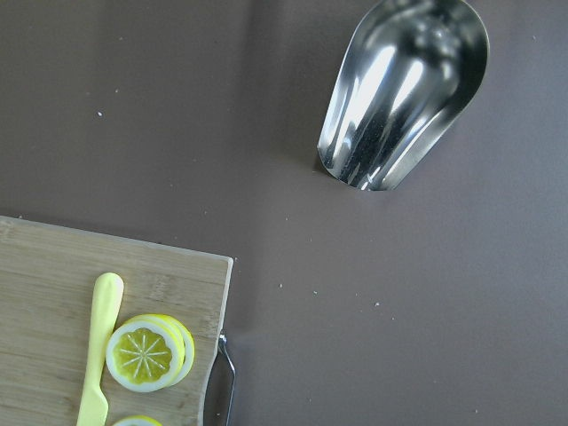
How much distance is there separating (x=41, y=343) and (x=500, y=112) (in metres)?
0.419

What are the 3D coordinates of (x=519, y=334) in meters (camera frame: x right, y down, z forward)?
(0.193, 0.101, 0.338)

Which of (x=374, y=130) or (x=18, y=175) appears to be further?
(x=18, y=175)

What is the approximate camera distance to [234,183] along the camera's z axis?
340 mm

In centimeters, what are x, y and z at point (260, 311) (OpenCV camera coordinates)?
(-2.1, 8.4, 34.4)

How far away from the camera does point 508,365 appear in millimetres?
339

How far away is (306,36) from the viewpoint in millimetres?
333

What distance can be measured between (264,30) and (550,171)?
0.849ft

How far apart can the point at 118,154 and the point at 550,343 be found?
39.1cm

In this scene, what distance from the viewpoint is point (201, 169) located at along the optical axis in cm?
34.1

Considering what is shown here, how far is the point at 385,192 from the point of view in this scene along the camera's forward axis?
0.336 m

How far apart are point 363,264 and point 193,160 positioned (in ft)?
0.542

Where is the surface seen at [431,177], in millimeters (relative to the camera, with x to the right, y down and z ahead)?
(119, -28, 334)

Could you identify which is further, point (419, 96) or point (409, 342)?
point (409, 342)

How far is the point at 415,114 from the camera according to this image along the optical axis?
1.006 feet

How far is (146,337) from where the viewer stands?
1.049 feet

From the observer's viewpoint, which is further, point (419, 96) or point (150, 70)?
point (150, 70)

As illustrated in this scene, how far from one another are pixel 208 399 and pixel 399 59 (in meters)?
0.315

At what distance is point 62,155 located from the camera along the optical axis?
34.4 cm

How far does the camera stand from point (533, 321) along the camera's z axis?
337 mm

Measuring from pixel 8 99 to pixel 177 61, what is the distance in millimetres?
148
